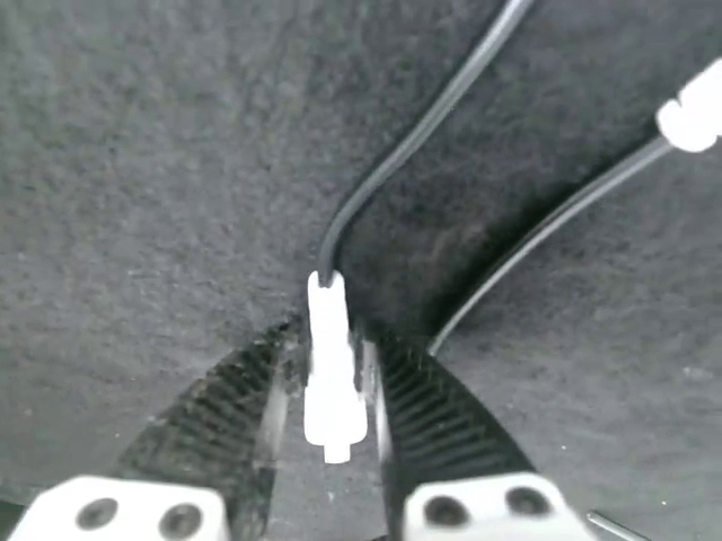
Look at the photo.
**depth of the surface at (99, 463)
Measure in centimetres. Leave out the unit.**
20.0

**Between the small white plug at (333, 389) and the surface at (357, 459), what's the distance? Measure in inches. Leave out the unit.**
3.2

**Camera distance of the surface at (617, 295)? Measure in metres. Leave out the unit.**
0.113

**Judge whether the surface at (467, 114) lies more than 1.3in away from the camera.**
yes

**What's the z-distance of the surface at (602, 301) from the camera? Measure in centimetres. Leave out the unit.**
11.4

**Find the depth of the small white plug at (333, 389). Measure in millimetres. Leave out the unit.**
117

